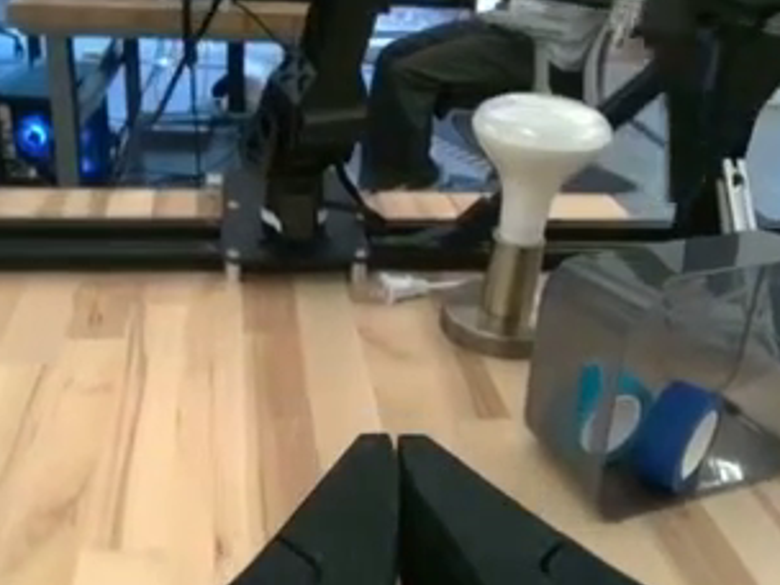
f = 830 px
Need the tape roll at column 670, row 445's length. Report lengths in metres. Probably 0.061 metres.
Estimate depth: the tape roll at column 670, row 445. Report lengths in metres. I'd say 0.470 metres.
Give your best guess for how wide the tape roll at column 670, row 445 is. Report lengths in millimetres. 41 millimetres or so.
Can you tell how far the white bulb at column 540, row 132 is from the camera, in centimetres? The white bulb at column 540, row 132 sits about 54.8 centimetres away.
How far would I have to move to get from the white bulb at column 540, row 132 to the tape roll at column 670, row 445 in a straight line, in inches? I get 8.5 inches.
